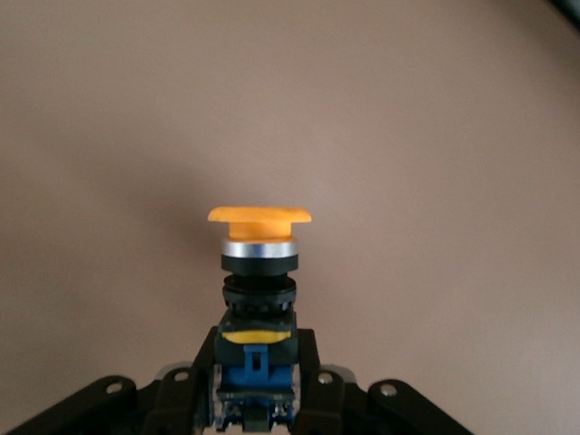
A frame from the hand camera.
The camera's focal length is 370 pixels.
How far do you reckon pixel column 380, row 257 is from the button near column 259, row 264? 0.271 meters
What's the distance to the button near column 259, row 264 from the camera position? 0.123 meters
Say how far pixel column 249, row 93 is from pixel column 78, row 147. 0.168 meters
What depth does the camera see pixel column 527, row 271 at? 0.387 meters
